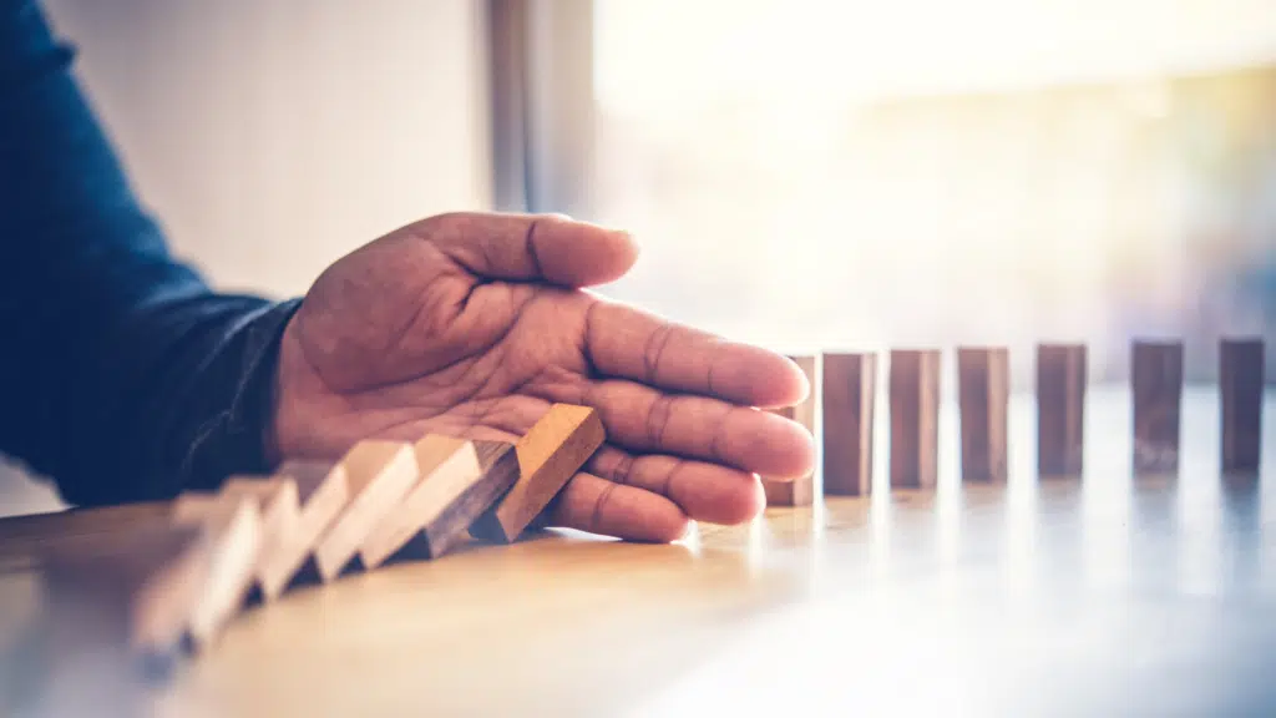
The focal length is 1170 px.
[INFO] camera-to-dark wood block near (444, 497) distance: 329 millimeters
